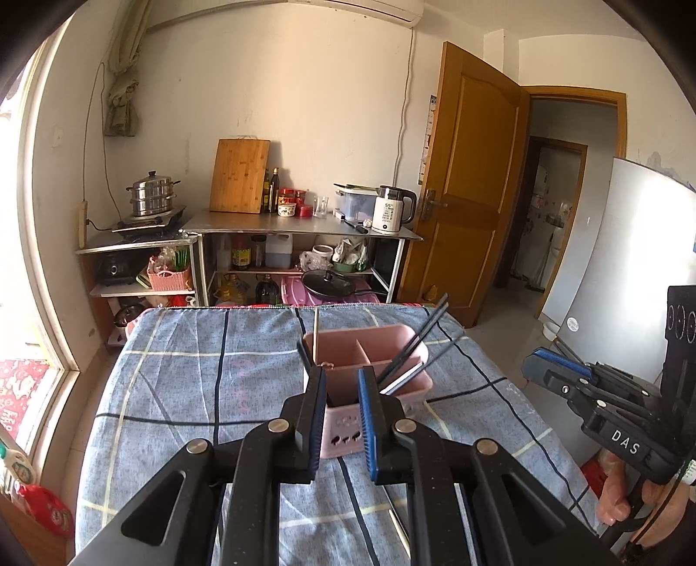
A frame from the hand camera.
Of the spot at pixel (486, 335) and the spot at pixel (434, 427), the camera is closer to the spot at pixel (434, 427).
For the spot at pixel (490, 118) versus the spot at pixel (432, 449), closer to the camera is the spot at pixel (432, 449).
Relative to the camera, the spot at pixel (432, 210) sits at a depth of 1407 mm.
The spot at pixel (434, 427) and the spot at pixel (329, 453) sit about 169 mm from each other.
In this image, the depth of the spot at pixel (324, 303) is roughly 1422 mm.
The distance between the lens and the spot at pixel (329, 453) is 311 mm.
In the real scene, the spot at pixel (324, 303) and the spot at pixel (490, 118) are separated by 1538 mm, point to point.
